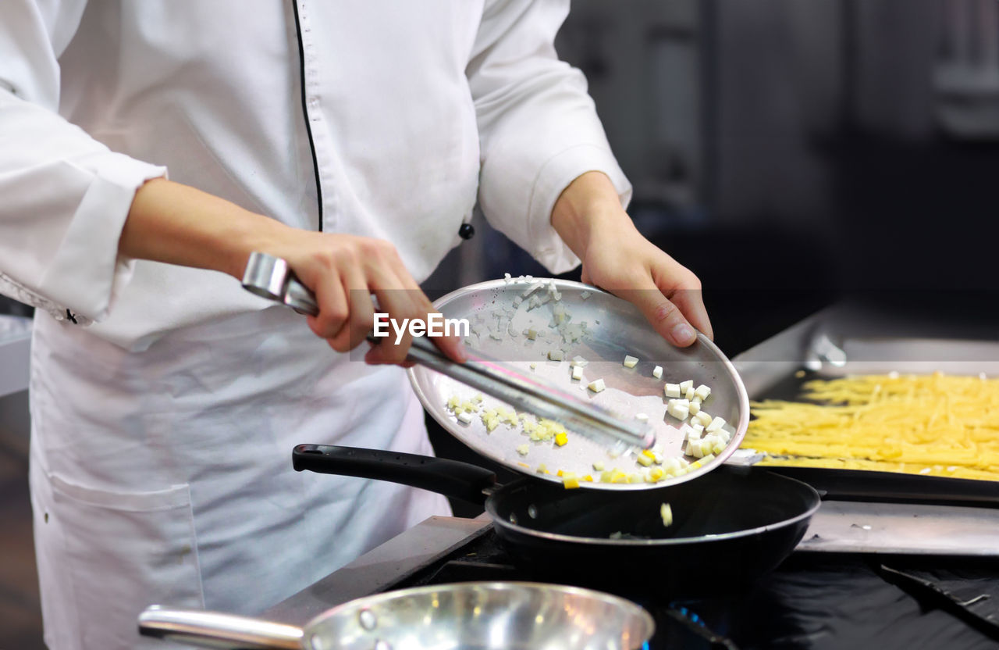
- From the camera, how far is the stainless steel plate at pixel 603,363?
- The z-distance from the camera to the stainless steel plate at pixel 603,363 is 124.1 cm.
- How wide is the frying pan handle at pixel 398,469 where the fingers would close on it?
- Width-wise, the frying pan handle at pixel 398,469 comes in at 2.3 cm.
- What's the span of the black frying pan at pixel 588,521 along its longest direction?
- Along its longest axis, the black frying pan at pixel 588,521 measures 40.7 cm.
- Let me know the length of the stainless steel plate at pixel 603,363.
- Based on the photo, the length of the stainless steel plate at pixel 603,363 is estimated at 30.0 cm.
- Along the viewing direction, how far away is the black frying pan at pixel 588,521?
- From where the picture was taken, the black frying pan at pixel 588,521 is about 113.5 cm away.
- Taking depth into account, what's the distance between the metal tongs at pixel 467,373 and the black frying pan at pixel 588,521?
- distance from the metal tongs at pixel 467,373 to the black frying pan at pixel 588,521 is roughly 19.3 cm
